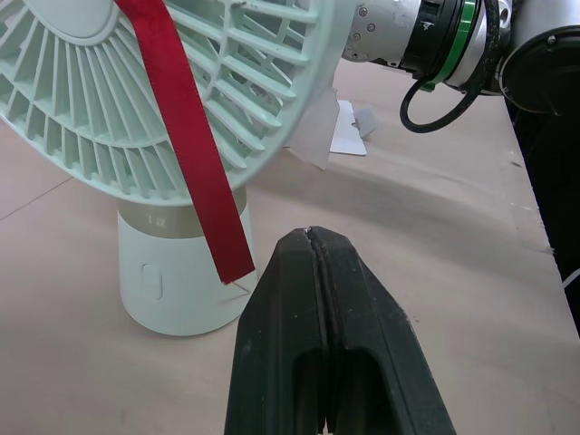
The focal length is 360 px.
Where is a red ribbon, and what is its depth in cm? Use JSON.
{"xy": [187, 144], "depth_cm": 9.6}
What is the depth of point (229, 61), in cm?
10.3
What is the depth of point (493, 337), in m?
0.223
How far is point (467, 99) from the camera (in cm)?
27.4
